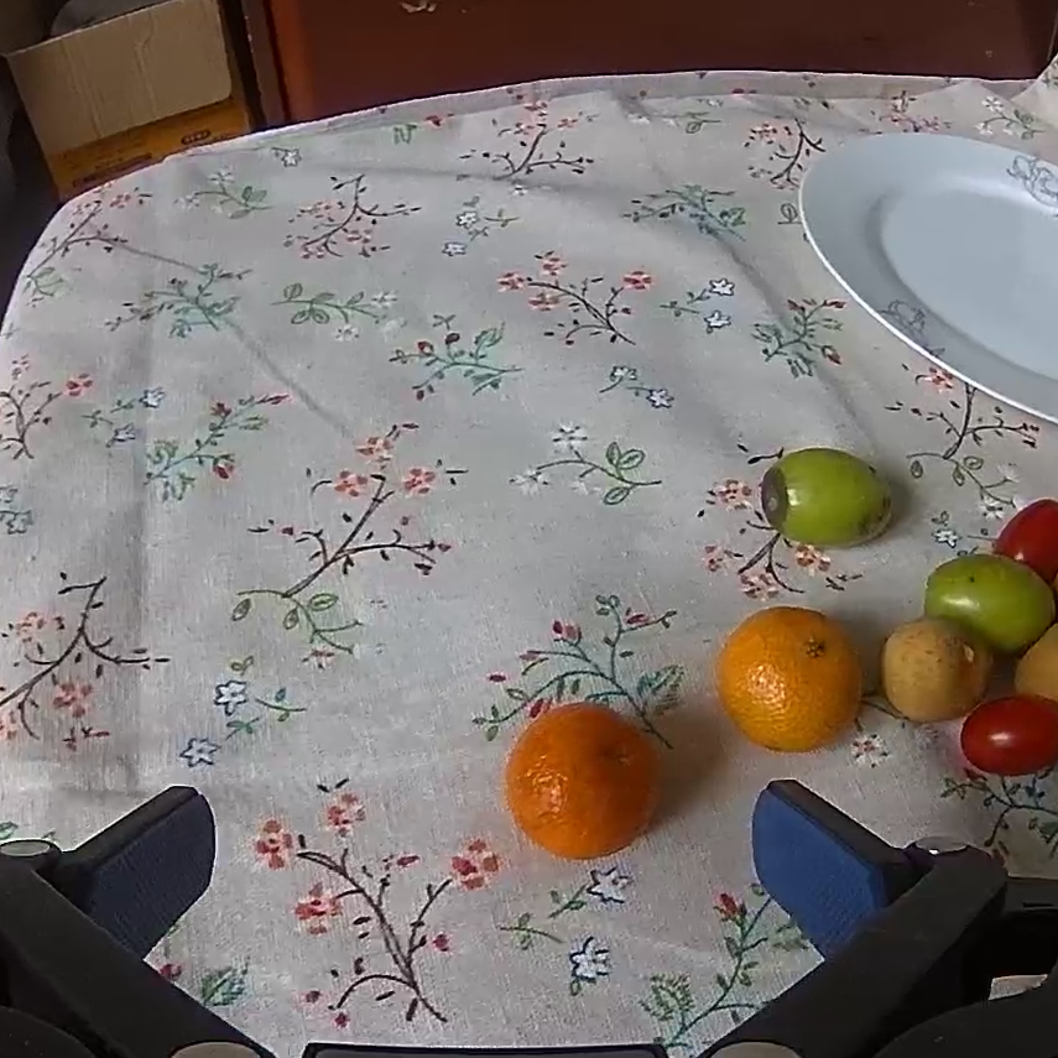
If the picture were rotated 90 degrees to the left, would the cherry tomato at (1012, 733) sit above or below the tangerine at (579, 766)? Above
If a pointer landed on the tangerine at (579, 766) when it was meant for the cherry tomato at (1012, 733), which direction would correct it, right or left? Right
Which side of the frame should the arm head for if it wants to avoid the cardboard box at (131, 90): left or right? Right
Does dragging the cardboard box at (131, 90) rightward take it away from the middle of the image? No
